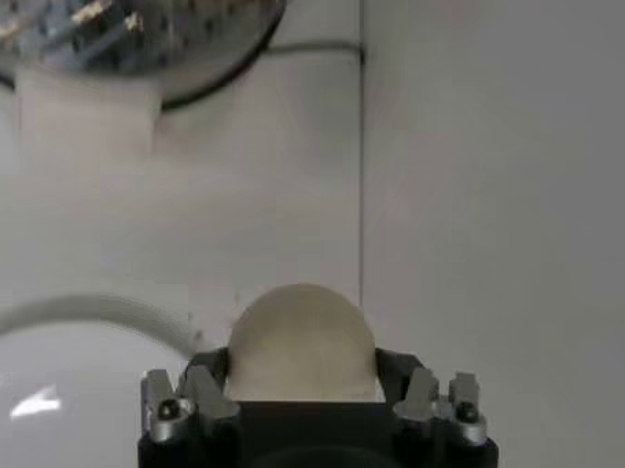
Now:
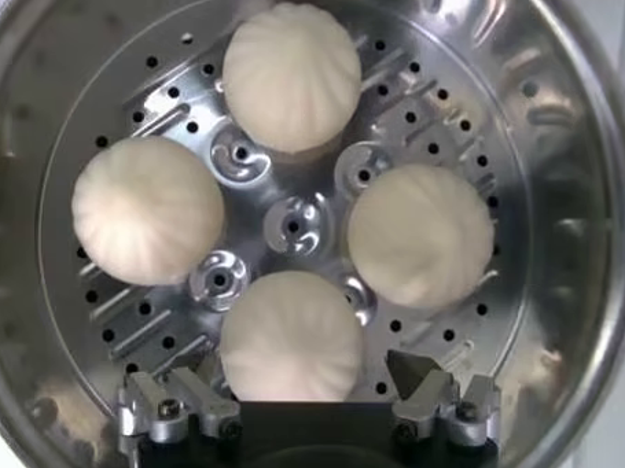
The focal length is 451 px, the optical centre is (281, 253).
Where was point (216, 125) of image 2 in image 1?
out of view
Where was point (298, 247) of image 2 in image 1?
out of view
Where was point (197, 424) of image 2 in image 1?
on the gripper
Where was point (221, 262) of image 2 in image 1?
out of view
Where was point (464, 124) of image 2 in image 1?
out of view
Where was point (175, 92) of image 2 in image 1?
out of view
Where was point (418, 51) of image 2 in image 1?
out of view
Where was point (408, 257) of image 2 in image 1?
out of view
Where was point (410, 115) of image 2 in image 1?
out of view
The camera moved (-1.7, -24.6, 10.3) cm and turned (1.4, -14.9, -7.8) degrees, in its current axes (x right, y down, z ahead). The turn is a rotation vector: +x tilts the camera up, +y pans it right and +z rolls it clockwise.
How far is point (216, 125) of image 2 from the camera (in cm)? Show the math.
Match in image 1: out of view, so can't triangulate
Estimated depth ≈ 26.2 cm
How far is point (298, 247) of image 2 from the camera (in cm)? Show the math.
Match in image 1: out of view, so can't triangulate
Estimated depth ≈ 25.9 cm
